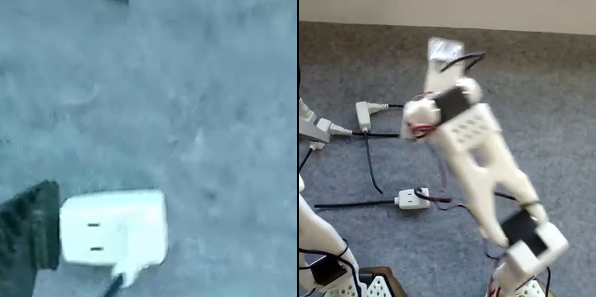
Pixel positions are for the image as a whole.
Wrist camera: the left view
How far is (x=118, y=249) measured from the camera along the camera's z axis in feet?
0.817

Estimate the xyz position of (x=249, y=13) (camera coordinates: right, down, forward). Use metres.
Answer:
(0.044, -0.059, 0.239)

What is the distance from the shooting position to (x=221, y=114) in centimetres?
25.2

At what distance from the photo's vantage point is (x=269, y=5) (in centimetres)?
23.7

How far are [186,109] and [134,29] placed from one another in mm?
44

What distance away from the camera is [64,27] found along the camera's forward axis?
25.0 cm

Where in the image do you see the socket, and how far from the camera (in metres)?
(115, 229), 0.248 metres

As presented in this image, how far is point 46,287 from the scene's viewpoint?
0.286 m

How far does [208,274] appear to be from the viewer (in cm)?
27.2

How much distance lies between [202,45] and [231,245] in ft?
0.314

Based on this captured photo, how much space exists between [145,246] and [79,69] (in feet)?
0.287

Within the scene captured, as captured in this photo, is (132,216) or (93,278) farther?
(93,278)

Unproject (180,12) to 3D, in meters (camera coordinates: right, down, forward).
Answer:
(0.014, -0.061, 0.242)

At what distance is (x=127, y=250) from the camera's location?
0.249 meters

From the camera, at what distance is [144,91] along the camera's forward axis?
254 mm

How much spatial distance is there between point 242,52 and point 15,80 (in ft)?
0.355
